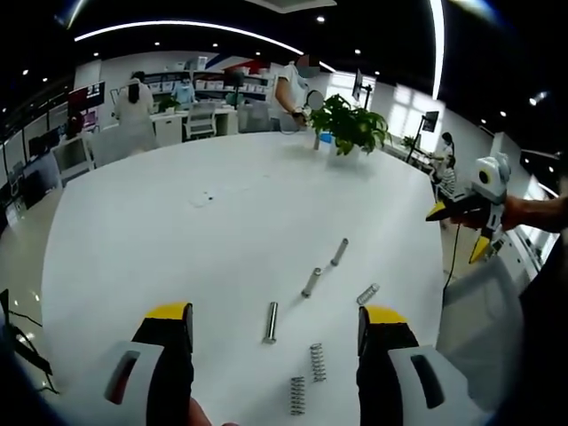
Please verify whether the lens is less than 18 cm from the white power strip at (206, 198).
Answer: no
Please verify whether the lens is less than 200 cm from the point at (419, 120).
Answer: no
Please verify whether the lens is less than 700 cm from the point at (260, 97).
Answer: yes
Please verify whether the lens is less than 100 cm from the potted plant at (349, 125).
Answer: yes
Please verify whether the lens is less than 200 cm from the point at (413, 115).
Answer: no
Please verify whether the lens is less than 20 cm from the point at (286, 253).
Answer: no
